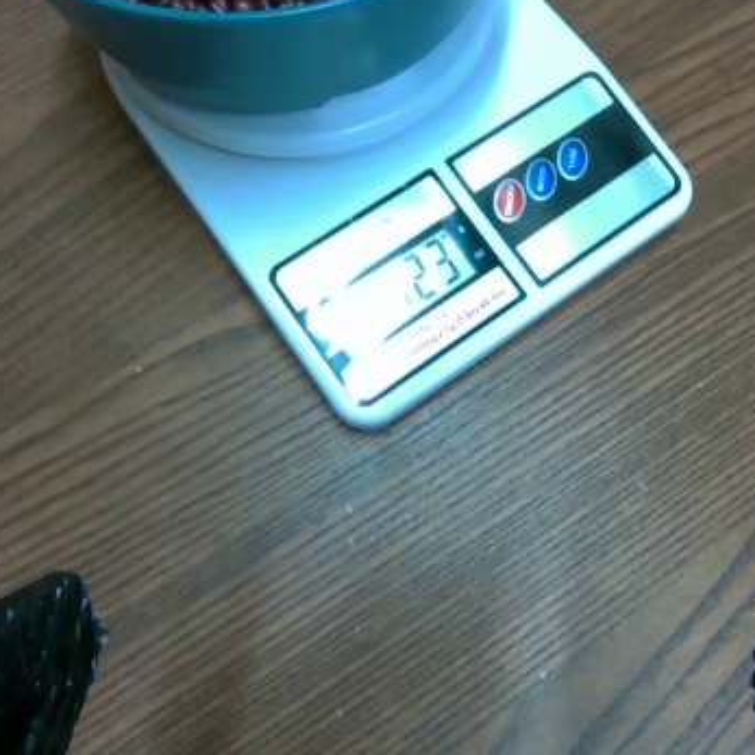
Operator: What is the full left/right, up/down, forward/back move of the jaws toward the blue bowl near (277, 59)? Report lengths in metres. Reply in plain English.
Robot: Seen from the gripper's frame, the fingertips reach the blue bowl near (277, 59) by moving 0.043m left, 0.063m up and 0.129m forward.
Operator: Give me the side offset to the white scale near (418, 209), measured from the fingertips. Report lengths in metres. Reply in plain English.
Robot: In the left-right direction, the white scale near (418, 209) is displaced from the claw by 0.008m left.
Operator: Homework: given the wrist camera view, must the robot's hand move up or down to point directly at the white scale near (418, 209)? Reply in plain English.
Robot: Pointing the TCP at the white scale near (418, 209) means moving it in the image up.
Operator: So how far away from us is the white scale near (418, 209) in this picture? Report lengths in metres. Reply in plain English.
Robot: Relative to the camera, the white scale near (418, 209) sits at a depth of 0.242m.
